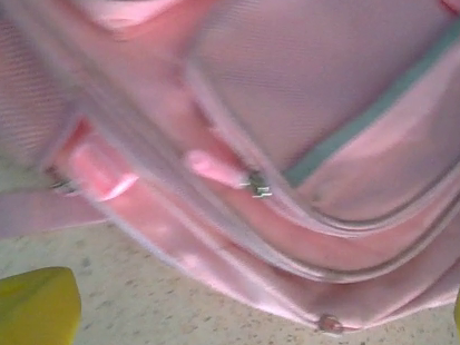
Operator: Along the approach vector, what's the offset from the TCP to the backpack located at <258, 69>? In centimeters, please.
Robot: 14.1 cm
